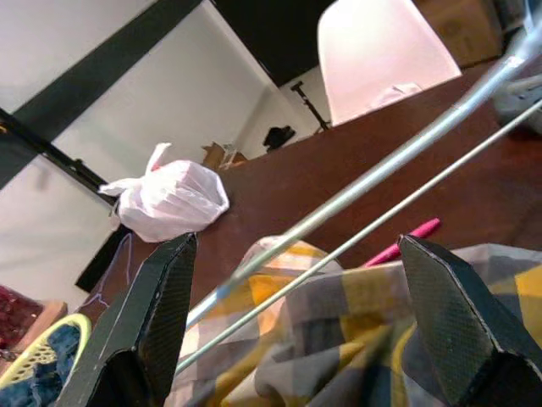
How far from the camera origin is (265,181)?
2.084ft

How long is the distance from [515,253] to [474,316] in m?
0.17

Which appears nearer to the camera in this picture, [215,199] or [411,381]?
[411,381]

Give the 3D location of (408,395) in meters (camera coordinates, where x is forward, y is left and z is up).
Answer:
(0.165, -0.067, -0.096)

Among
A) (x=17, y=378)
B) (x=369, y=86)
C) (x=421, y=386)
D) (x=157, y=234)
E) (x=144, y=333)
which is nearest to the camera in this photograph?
(x=144, y=333)

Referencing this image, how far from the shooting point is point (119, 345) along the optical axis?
6.4 centimetres

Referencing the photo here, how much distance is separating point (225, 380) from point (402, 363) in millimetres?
172

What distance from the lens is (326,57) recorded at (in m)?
1.11

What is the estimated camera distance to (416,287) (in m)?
0.10

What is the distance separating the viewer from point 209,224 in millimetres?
662

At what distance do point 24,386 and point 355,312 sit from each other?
0.51m

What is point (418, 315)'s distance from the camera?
0.10 m

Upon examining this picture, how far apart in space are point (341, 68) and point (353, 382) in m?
1.06

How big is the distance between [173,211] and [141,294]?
1.954 feet

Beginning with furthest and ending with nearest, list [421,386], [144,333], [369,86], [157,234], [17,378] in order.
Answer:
[369,86] > [157,234] > [17,378] > [421,386] > [144,333]

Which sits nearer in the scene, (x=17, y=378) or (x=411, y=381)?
(x=411, y=381)

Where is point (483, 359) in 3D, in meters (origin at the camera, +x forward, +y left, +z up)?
(0.066, -0.041, -0.032)

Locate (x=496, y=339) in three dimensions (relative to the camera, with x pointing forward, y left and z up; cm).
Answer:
(6.4, -4.2, -2.7)

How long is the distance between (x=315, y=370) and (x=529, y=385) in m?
0.20

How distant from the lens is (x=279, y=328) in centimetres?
29.7

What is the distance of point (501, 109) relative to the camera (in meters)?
0.34

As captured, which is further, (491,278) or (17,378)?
(17,378)

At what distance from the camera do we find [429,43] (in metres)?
0.97
